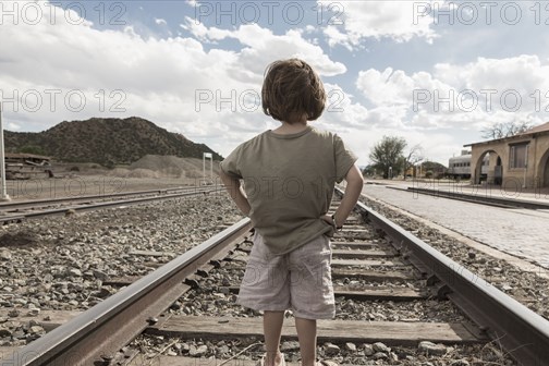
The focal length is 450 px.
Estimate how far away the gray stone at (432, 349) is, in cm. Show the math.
Edge pixels: (417, 345), (447, 351)
True size ≈ 14.5 cm
Size in the image = √((447 - 417)² + (351 - 345)²) = 31 px
Distance from the camera = focal length · true size / size in the image = 450 · 14.5 / 31 = 210.5 cm
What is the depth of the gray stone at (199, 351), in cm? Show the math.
Edge pixels: (188, 352), (207, 349)
True size ≈ 9.3 cm
Size in the image = √((207 - 188)² + (352 - 349)²) = 19 px
Distance from the camera = focal length · true size / size in the image = 450 · 9.3 / 19 = 220.3 cm
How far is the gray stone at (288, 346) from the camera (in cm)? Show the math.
Edge pixels: (280, 346), (299, 345)
True size ≈ 9.2 cm
Size in the image = √((299 - 280)² + (346 - 345)²) = 19 px
Distance from the camera = focal length · true size / size in the image = 450 · 9.2 / 19 = 217.9 cm
